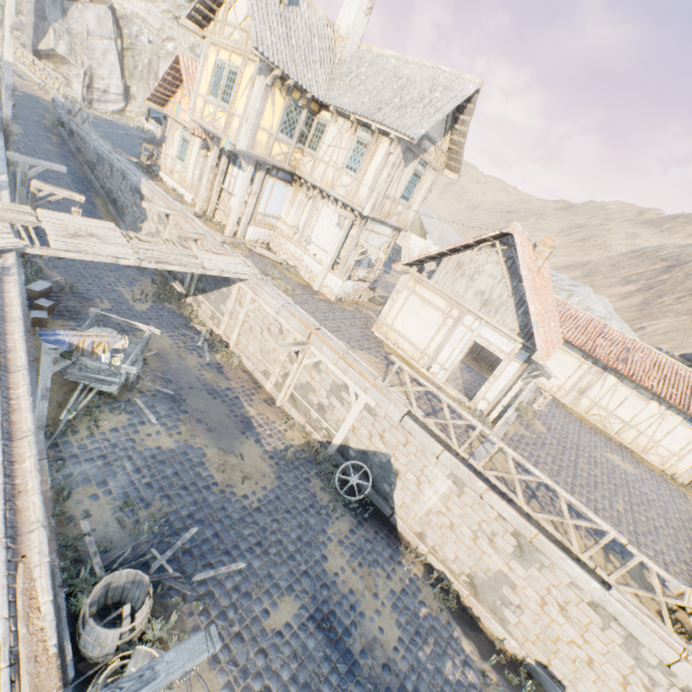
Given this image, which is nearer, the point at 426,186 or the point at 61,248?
the point at 61,248

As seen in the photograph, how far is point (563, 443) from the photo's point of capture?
46.3 feet

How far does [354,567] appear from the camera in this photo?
30.2 ft

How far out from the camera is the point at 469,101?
1367cm

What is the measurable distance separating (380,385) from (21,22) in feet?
176

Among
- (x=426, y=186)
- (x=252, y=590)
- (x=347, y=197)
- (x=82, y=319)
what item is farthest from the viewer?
(x=426, y=186)

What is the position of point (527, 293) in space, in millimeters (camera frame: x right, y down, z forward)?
(5525, -1600, 10555)

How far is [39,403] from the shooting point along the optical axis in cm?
777

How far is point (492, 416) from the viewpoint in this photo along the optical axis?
40.2ft

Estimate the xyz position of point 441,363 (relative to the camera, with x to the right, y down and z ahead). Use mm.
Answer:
(3680, 686, 13305)

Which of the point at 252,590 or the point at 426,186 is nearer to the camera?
the point at 252,590

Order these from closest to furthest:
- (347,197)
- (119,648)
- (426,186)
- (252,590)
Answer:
1. (119,648)
2. (252,590)
3. (347,197)
4. (426,186)

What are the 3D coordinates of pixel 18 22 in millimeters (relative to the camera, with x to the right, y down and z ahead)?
(-32879, -32553, 34781)

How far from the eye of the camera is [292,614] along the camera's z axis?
7.64 m

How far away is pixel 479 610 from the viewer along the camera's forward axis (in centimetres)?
955

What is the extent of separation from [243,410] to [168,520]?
180 inches

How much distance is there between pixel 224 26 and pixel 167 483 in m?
16.4

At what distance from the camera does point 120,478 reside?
842 centimetres

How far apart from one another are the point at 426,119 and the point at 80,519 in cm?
1562

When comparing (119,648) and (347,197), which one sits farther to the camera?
(347,197)

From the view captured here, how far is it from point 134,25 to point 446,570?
60.5 metres

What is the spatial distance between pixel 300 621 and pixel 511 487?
20.9 feet

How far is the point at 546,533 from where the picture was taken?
340 inches
